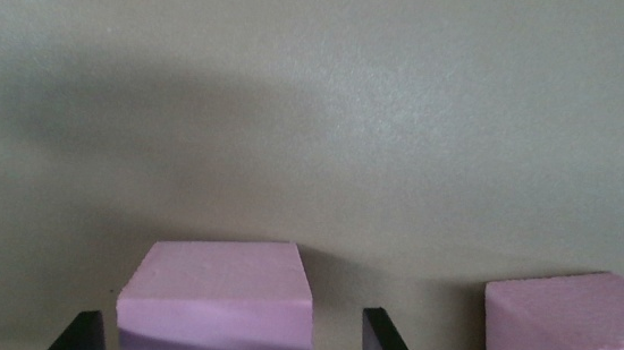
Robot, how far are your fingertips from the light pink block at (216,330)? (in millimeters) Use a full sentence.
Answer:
Measured from the fingertips, the light pink block at (216,330) is 29 millimeters away.
